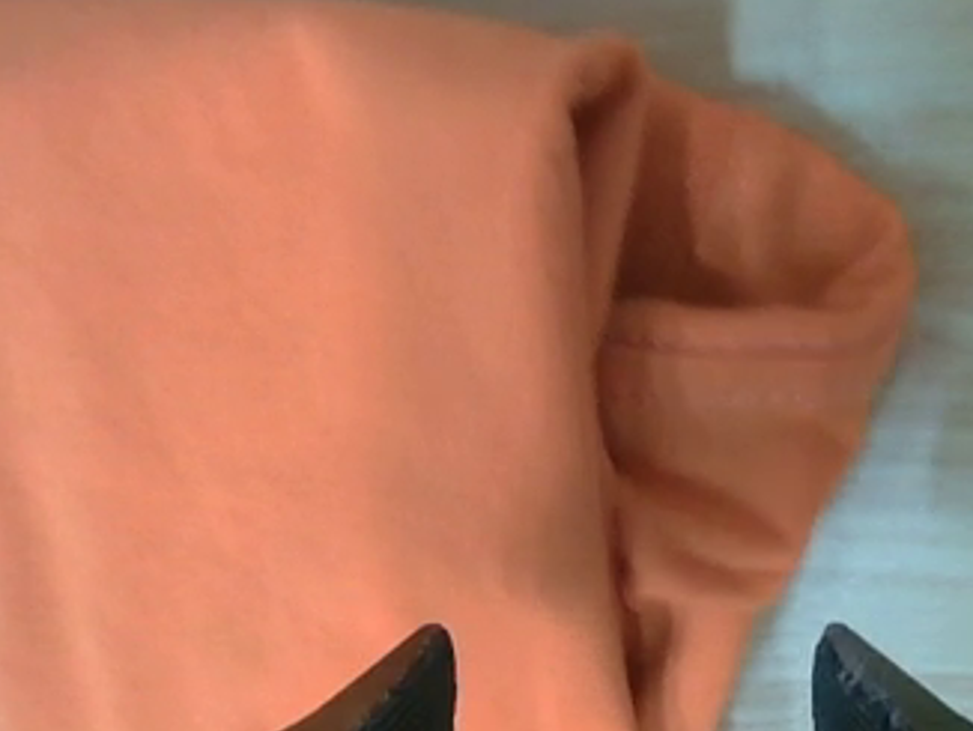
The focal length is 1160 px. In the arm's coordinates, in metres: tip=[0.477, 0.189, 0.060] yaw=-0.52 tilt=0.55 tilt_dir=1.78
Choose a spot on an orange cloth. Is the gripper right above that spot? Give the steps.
Orange cloth: pixel (174, 347)
Going straight down, the gripper lands at: (679, 603)
Gap right in the picture ≈ -0.079 m
Gap up in the picture ≈ 0.030 m
Picture right, in the arm's axes = (cos(yaw), sin(yaw)) = (cos(-0.52), sin(-0.52)) = (0.868, -0.497)
Picture up, in the arm's axes = (-sin(yaw), cos(yaw)) = (0.497, 0.868)
Move = gap right × picture right + gap up × picture up = -0.079 × (0.868, -0.497) + 0.030 × (0.497, 0.868) = (-0.054, 0.065) m
New position = tip + move = (0.477, 0.189) + (-0.054, 0.065) = (0.423, 0.254) m
Length of the move = √((-0.054)² + 0.065²) = 0.085 m
Lined up (within 0.02 m)? 0.085 ≥ 0.02, so no
